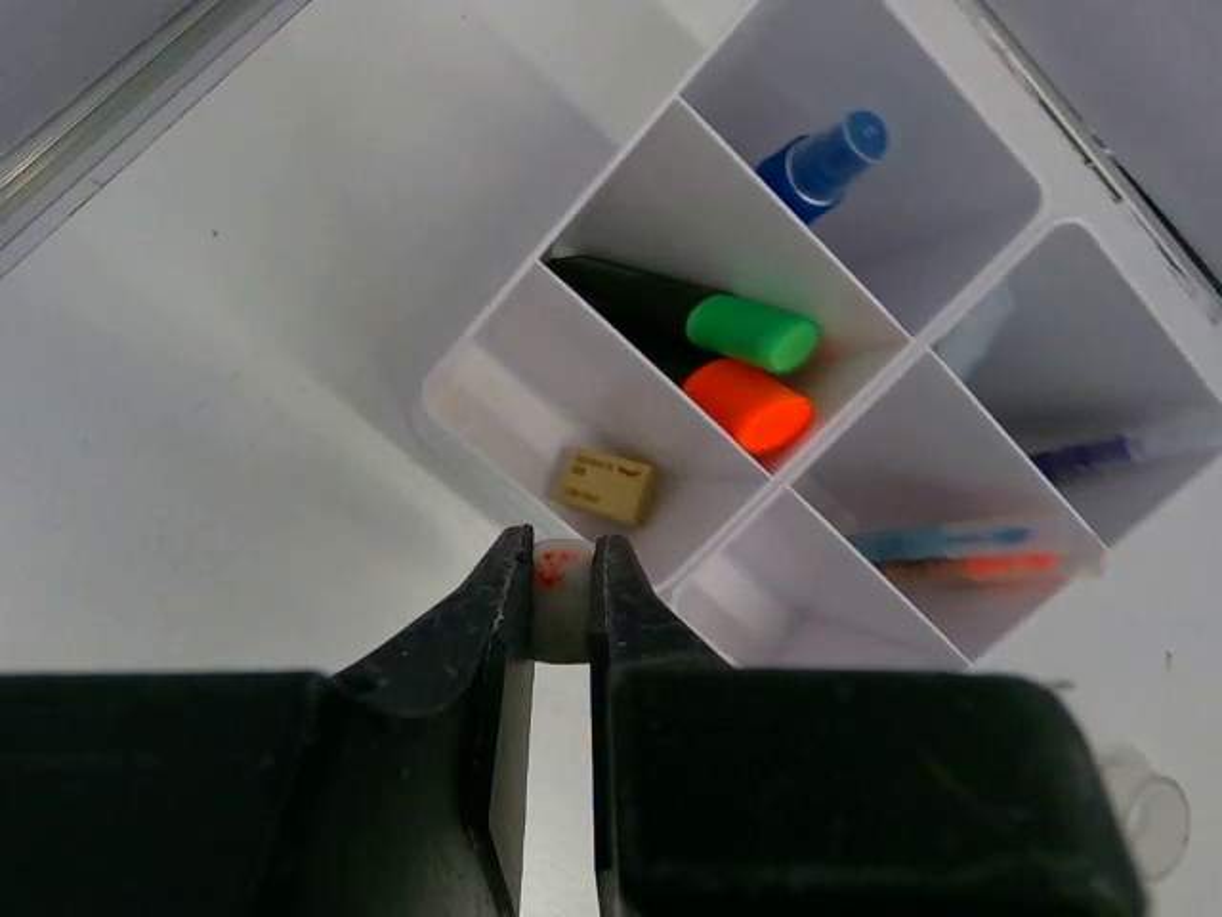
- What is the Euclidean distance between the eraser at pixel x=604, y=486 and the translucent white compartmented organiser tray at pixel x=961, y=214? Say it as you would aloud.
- six inches
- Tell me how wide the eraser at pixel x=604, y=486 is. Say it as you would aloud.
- one inch
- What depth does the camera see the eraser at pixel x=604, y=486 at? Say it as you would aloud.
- eleven inches
